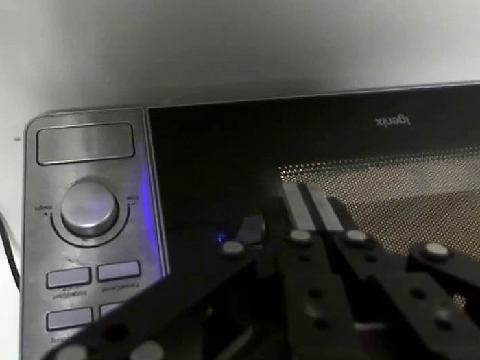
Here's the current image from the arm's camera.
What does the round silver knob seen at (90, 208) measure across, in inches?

1.3 inches

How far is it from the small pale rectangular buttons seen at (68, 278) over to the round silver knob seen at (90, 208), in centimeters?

4.0 centimeters

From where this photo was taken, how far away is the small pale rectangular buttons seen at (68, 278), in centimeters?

25.6 centimeters

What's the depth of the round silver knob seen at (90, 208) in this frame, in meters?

0.269 meters

